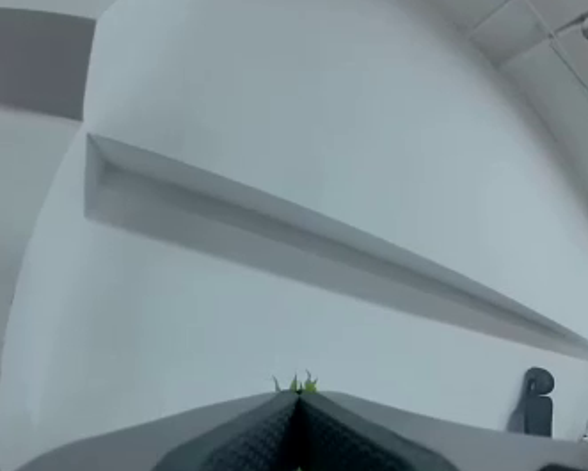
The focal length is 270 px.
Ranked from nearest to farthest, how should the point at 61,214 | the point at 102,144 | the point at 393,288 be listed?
the point at 61,214, the point at 102,144, the point at 393,288

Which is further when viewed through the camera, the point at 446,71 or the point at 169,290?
the point at 446,71

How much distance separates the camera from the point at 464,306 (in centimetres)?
98.5

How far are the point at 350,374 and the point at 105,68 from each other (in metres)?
0.99

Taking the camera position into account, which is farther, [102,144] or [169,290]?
[169,290]

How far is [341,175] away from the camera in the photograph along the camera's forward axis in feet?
2.21

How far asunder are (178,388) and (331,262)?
540mm

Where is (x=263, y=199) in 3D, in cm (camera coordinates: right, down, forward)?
(-7.2, -8.5, 63.4)

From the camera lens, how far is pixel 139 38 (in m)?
0.52

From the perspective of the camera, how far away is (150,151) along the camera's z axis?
0.51 m

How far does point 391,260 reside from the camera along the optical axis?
828mm

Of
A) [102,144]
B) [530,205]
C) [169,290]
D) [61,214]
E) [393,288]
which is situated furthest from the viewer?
[530,205]

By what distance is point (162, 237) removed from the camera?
0.63m

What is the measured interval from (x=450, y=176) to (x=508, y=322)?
888 millimetres

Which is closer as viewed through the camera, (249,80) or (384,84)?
(249,80)

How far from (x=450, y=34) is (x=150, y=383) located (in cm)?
206.2

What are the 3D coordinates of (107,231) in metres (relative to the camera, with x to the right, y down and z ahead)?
(-0.455, -0.017, 0.582)

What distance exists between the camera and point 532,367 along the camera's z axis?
116.5 centimetres

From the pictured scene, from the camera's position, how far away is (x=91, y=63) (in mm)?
380

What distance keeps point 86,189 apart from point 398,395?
1.09 m

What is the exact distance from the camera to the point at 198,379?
58.2 centimetres

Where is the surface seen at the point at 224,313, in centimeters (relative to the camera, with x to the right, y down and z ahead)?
(-17.6, 19.6, 64.5)

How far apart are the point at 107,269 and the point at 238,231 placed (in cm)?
34.2
